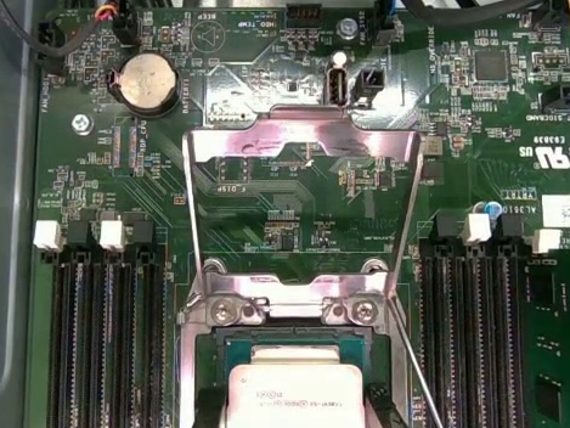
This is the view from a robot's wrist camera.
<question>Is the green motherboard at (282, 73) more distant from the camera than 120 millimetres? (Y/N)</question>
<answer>Y</answer>
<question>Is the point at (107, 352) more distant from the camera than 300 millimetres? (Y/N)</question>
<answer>N</answer>
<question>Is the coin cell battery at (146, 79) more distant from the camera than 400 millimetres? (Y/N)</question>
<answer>N</answer>
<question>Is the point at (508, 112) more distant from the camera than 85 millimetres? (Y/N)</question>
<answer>Y</answer>
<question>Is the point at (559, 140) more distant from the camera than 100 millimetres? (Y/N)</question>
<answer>Y</answer>
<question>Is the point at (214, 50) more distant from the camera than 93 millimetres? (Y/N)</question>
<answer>Y</answer>
